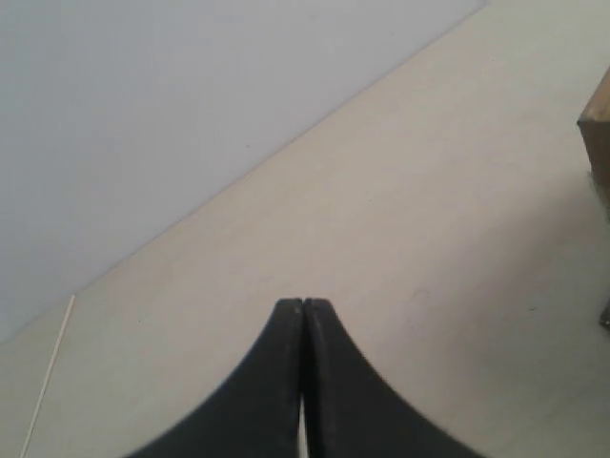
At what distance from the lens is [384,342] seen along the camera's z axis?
1.104ft

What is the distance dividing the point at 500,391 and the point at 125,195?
0.557m

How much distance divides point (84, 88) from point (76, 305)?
31.6 cm

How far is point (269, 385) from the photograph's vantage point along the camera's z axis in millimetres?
77

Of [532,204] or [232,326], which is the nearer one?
[532,204]

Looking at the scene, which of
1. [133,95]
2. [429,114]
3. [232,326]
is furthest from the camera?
[133,95]

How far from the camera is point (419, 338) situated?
0.322m

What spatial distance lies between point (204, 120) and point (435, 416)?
48.6cm

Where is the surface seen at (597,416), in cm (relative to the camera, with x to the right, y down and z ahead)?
(14.4, 10.2, 23.2)

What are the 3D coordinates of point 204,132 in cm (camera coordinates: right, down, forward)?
(-13.7, -10.5, 65.0)

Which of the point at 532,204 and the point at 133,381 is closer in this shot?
the point at 532,204

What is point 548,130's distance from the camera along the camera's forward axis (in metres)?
0.400

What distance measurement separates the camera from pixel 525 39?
1.725 feet

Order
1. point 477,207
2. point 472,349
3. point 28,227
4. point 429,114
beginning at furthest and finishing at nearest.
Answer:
1. point 28,227
2. point 429,114
3. point 477,207
4. point 472,349

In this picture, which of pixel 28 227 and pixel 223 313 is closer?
pixel 223 313

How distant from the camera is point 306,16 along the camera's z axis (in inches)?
23.90

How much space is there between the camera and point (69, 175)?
0.639m

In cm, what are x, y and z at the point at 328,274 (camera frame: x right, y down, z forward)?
(2.3, 6.0, 42.5)

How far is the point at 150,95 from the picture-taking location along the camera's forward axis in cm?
61.2

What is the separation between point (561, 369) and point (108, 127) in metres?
0.571

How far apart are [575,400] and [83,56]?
0.593 meters

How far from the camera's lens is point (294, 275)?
45.3 cm

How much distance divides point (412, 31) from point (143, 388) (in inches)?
21.58
